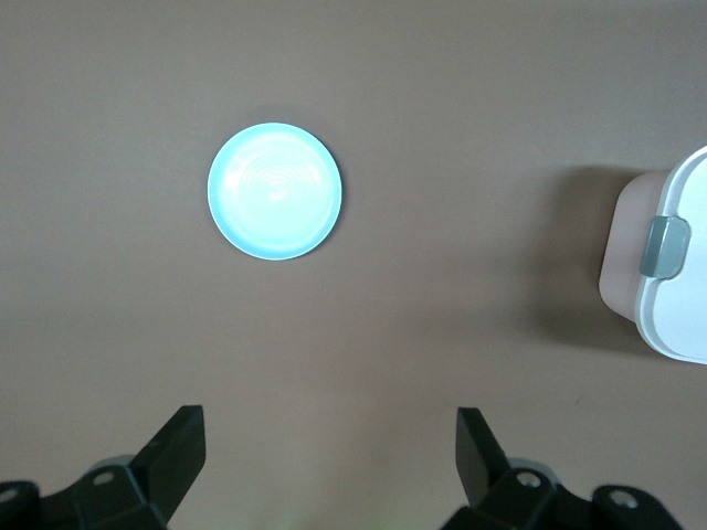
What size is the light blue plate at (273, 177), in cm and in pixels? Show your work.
Actual size ≈ 18.5 cm
Edge pixels: (226, 143), (323, 240)
Size in pixels = √((323 − 226)² + (240 − 143)²) = 137 px
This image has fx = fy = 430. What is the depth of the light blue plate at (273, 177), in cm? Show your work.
Distance from the camera = focal length × actual size ÷ size in pixels = 430 × 18.5 ÷ 137 = 58.1 cm
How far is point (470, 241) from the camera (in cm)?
60.3
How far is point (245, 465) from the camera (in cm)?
66.6
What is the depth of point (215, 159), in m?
0.578
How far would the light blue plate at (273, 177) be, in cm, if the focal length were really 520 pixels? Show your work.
Distance from the camera = focal length × actual size ÷ size in pixels = 520 × 18.5 ÷ 137 = 70.2 cm
